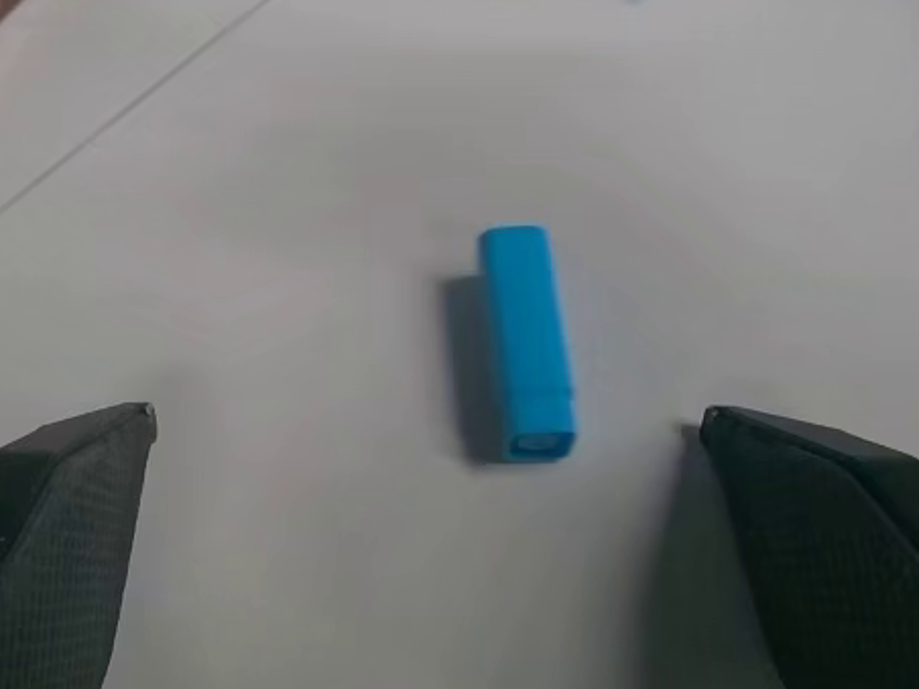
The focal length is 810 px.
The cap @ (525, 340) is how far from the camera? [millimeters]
100 mm.
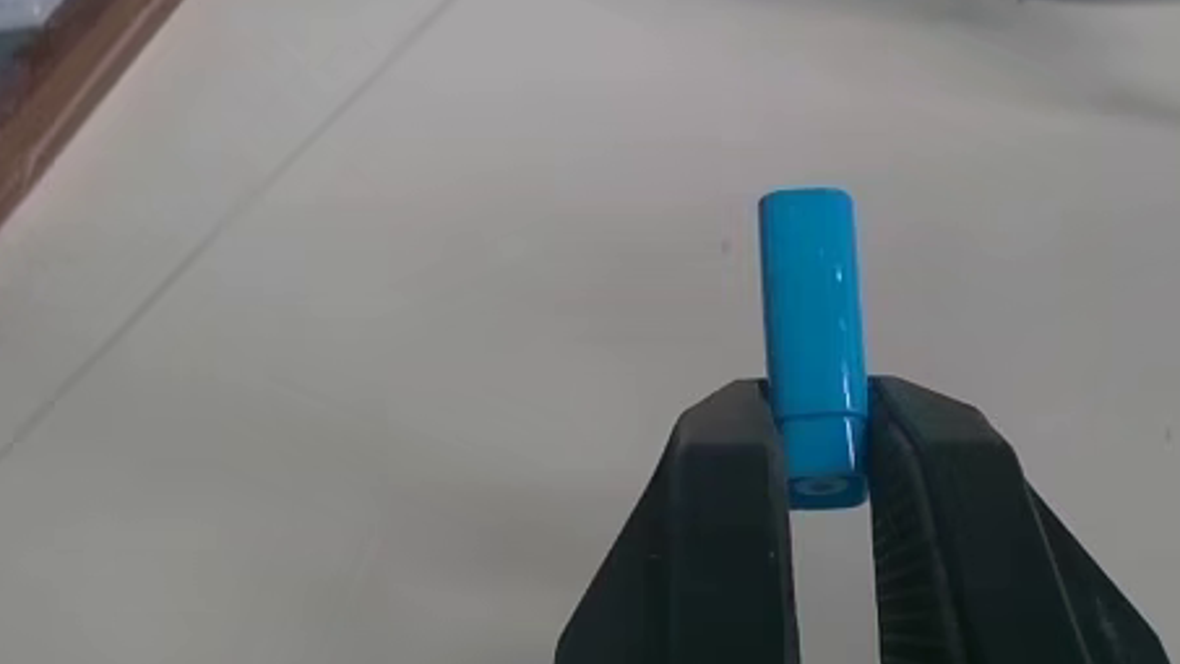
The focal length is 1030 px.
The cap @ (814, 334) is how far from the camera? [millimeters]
99 mm.
